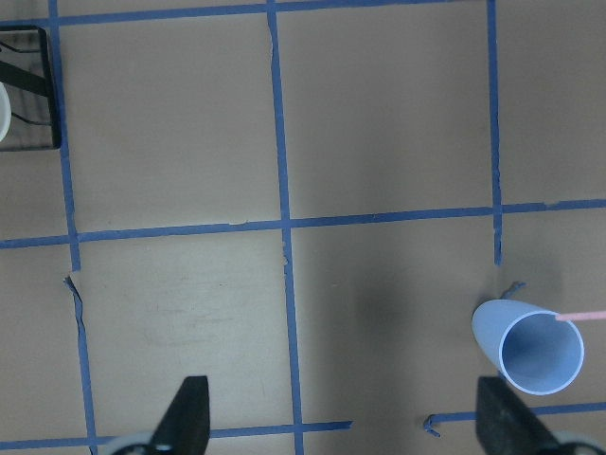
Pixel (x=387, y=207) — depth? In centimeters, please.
49.9
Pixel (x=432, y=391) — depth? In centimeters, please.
51.3
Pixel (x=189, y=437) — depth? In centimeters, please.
12.2
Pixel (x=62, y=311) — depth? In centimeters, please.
50.4
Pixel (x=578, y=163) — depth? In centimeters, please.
49.6
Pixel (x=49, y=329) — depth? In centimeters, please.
50.5
